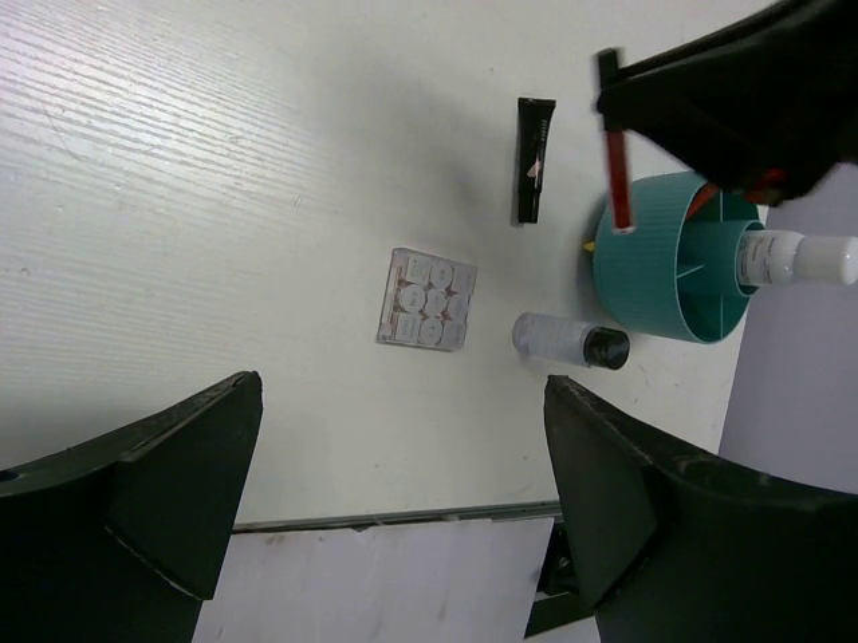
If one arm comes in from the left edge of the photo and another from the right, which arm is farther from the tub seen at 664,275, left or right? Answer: left
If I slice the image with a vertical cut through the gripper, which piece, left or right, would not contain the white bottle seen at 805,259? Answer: left
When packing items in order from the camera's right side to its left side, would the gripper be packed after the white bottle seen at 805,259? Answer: yes
